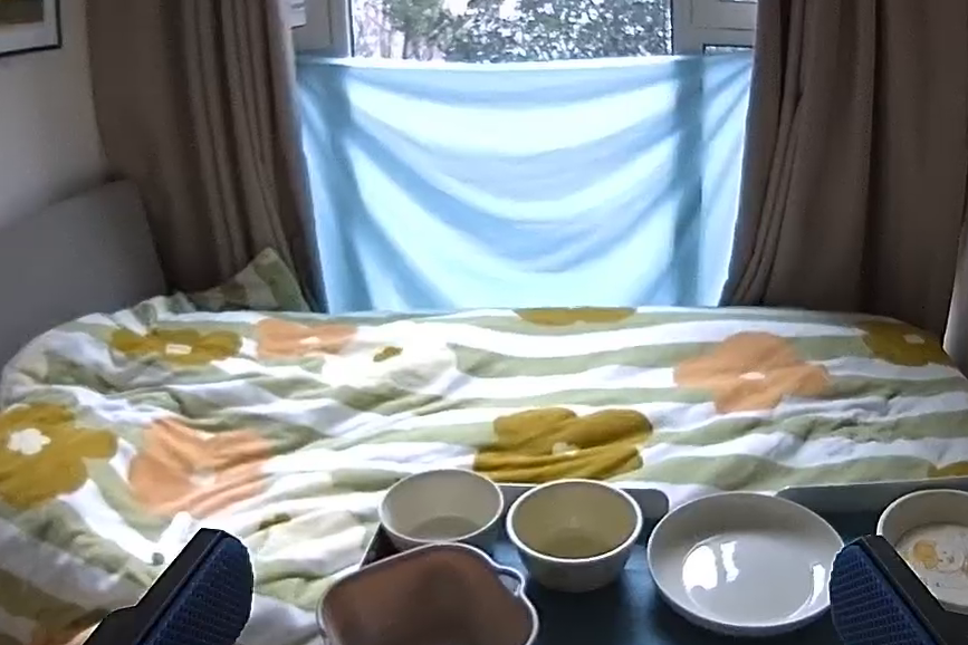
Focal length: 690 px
Looking at this image, is the cream bowl located at 574,532 narrow enough for a gripper whose fingers open to 20 cm?
Answer:
yes
To place the white bowl located at 442,510 at the pink bowl located at 429,642, would a person move it down or up in the picture?
Answer:
down
Moving the cream bowl located at 574,532 toward the pink bowl located at 429,642: up or down, as seen in the picture?
Answer:
down
